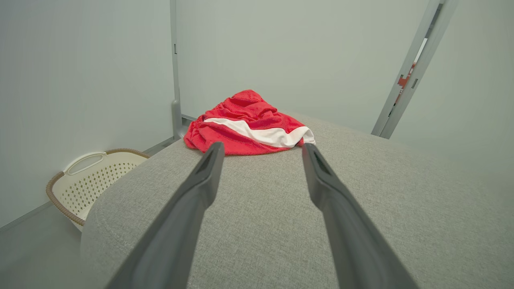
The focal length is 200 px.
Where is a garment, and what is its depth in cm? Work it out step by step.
Pixel: (255, 131)
Edge pixels: (187, 131), (291, 116)
Size in pixels = √((291 − 187)² + (131 − 116)²) = 105 px
True size ≈ 20.6 cm
Depth = focal length × true size ÷ size in pixels = 200 × 20.6 ÷ 105 = 39.2 cm
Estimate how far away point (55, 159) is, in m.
0.47
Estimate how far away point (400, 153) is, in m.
0.41
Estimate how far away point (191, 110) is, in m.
1.06
